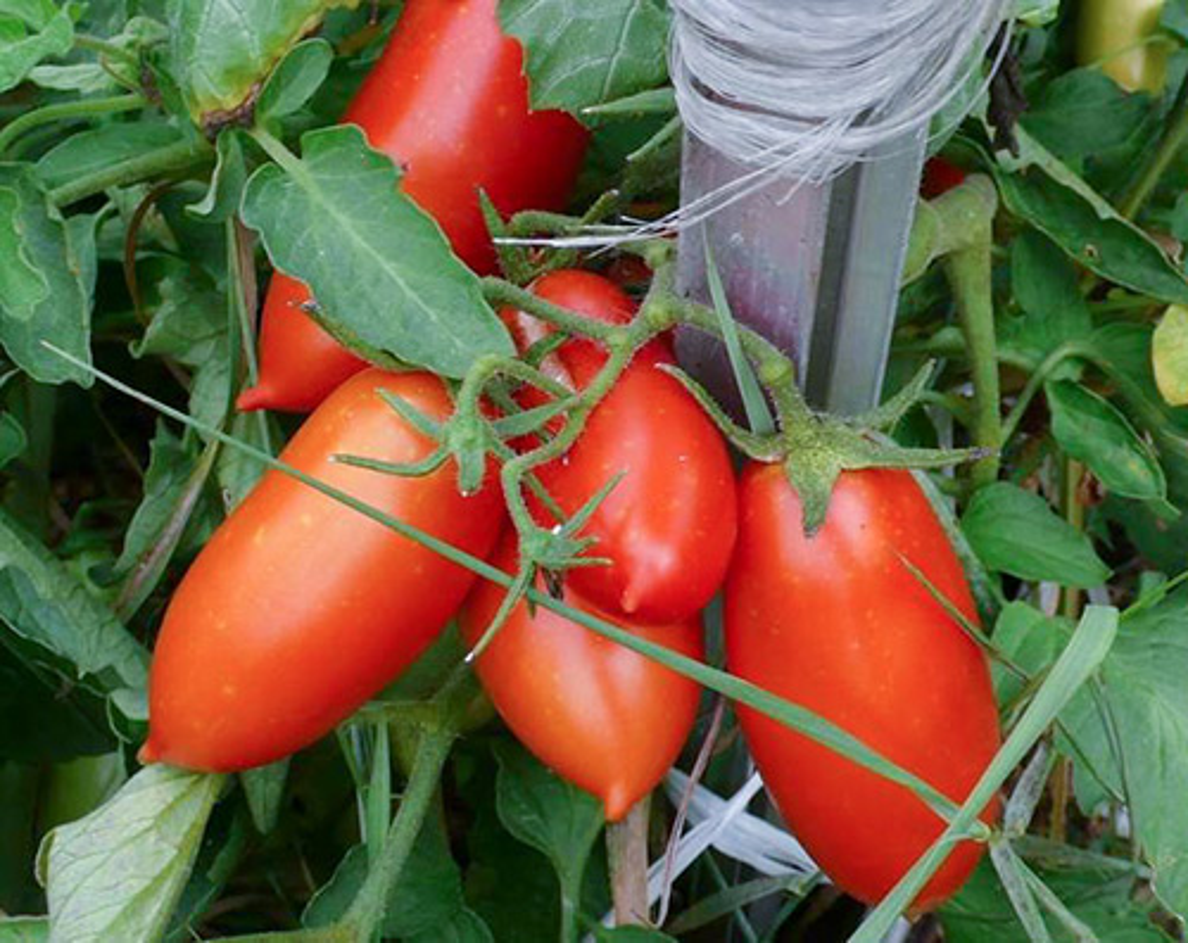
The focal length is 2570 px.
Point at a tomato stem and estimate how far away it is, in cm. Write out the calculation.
Position in the image: (980, 326)
Opposite edges: (972, 179), (987, 483)
Span in the image = sqrt((987 - 972)**2 + (483 - 179)**2) = 304 px
Real span ~ 6.2 cm
Depth = focal length * real span / span in the image = 2570 * 6.2 / 304 = 52.4 cm
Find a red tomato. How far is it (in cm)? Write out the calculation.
Position in the image: (858, 671)
Opposite edges: (778, 466), (920, 903)
Span in the image = sqrt((920 - 778)**2 + (903 - 466)**2) = 459 px
Real span ~ 8.2 cm
Depth = focal length * real span / span in the image = 2570 * 8.2 / 459 = 45.9 cm
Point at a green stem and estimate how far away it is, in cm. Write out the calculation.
Position in the image: (585, 618)
Opposite edges: (43, 340), (984, 832)
Span in the image = sqrt((984 - 43)**2 + (832 - 340)**2) = 1062 px
Real span ~ 17.6 cm
Depth = focal length * real span / span in the image = 2570 * 17.6 / 1062 = 42.6 cm
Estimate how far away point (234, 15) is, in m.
0.48
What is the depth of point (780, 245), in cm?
46.5
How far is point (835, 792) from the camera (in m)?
0.47
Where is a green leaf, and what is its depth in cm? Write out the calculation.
Position in the image: (371, 255)
Opposite edges: (279, 155), (476, 357)
Span in the image = sqrt((476 - 279)**2 + (357 - 155)**2) = 282 px
Real span ~ 5.1 cm
Depth = focal length * real span / span in the image = 2570 * 5.1 / 282 = 46.5 cm
